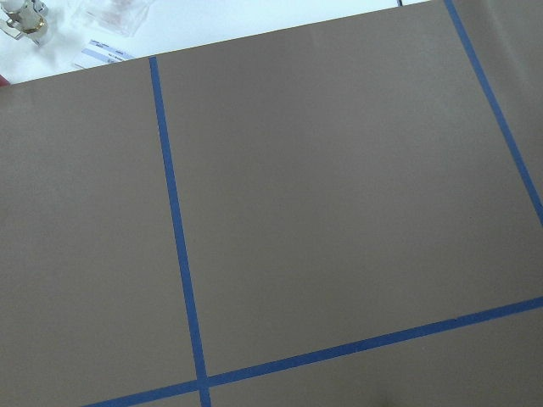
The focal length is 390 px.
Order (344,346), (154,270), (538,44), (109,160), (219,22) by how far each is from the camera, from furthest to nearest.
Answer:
(219,22)
(538,44)
(109,160)
(154,270)
(344,346)

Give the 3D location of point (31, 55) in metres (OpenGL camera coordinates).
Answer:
(-0.370, 0.232, -0.605)

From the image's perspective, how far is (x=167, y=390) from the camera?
1.308 ft

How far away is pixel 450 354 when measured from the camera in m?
0.403

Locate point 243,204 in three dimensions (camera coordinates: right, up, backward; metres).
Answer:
(-0.033, 0.001, -0.454)

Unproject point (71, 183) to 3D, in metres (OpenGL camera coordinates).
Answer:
(-0.236, 0.026, -0.465)

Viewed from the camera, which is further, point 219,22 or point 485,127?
point 219,22

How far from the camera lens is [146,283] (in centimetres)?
43.0

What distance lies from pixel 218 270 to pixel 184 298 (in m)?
0.046

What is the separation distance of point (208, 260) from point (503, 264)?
0.321 meters

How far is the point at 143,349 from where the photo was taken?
410mm

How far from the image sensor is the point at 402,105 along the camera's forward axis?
48.5 centimetres

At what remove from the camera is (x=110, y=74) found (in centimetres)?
50.8

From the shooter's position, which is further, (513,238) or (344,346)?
(513,238)

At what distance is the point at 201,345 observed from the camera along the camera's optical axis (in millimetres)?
411

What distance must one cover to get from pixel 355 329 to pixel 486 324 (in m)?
0.137

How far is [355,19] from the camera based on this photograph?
52.5 centimetres

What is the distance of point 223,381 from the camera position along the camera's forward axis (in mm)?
400

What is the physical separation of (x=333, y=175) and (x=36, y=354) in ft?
1.231

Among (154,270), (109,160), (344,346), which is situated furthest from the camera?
(109,160)

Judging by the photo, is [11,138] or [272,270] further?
[11,138]

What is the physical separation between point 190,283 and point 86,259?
4.72 inches

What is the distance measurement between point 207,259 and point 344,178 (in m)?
0.182
